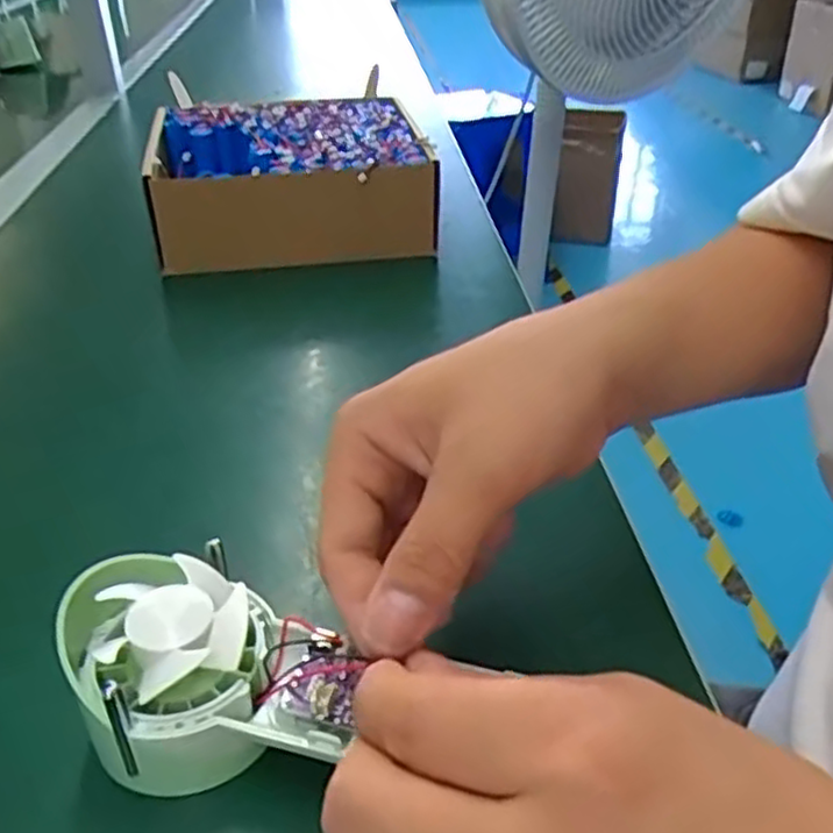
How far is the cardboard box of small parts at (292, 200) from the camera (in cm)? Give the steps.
Opposite edges: (145, 193), (438, 176)
Real span ≈ 22.5 cm
Span in pixels = √((438 - 145)² + (193 - 176)²) = 293 px
Focal length ≈ 810 px
Depth = focal length × real span / span in pixels = 810 × 22.5 / 293 = 62.2 cm
